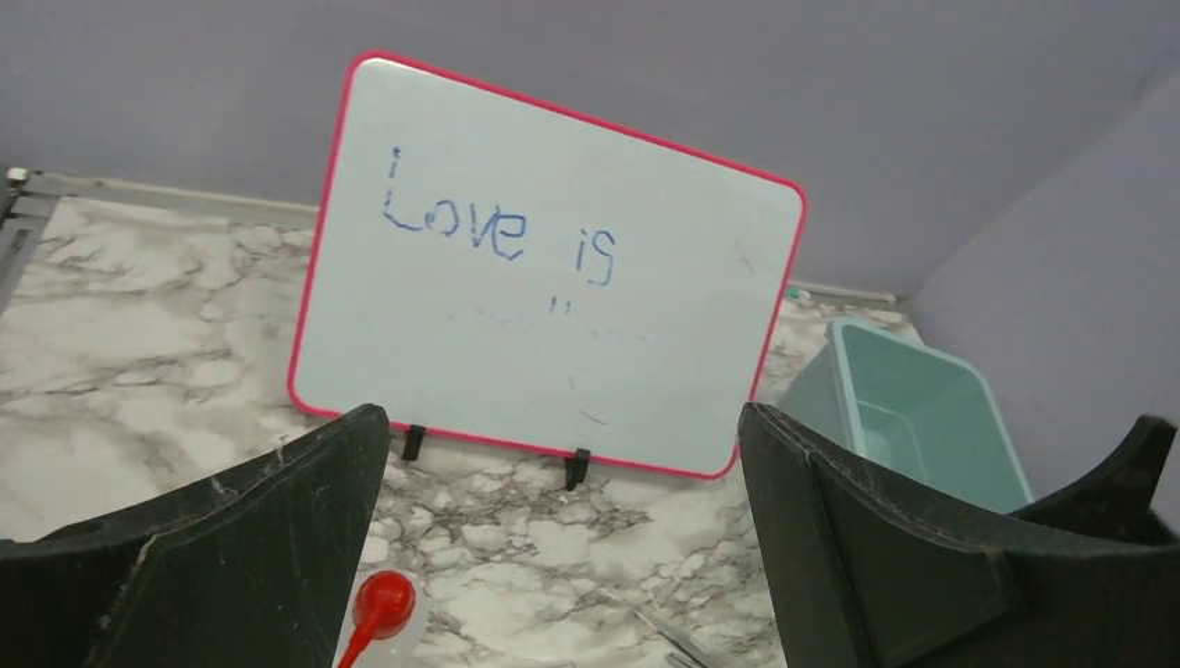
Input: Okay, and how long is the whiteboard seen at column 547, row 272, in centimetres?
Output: 41.5 centimetres.
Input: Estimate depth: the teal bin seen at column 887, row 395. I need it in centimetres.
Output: 73.0 centimetres.
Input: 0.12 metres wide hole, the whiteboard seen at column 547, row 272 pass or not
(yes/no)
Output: No.
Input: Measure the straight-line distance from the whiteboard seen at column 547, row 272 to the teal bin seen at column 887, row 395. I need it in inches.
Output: 18.2 inches.
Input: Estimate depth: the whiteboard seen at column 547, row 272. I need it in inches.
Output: 20.8 inches.
